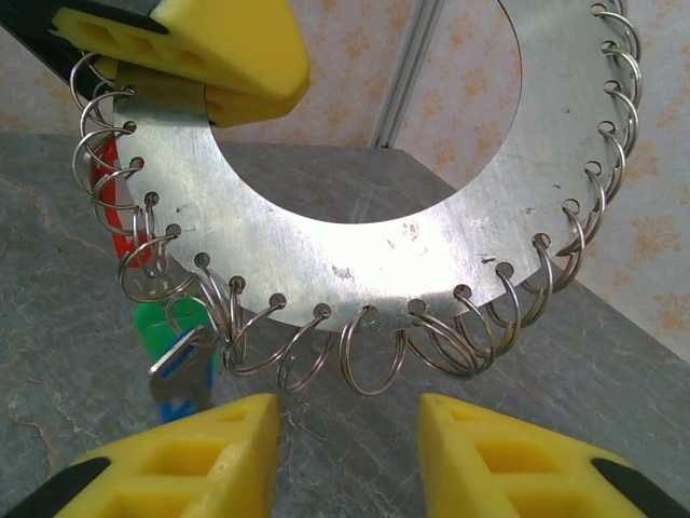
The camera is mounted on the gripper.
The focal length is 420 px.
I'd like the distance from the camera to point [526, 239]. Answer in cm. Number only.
10.2
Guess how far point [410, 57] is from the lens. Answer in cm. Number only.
76.7
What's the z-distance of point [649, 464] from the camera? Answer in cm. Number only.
33.7
